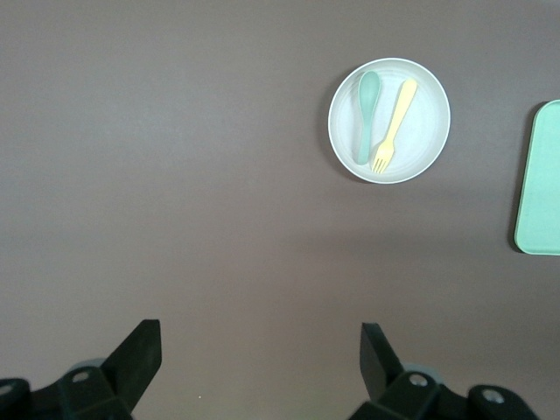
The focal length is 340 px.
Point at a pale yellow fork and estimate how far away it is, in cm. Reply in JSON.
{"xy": [394, 127], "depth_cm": 56.5}
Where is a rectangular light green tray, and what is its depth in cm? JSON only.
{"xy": [540, 178], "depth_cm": 58.5}
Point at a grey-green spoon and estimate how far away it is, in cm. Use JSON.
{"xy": [366, 115], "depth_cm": 55.9}
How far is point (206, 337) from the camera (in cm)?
63.3
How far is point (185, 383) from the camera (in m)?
0.65
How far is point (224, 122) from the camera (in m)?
0.57
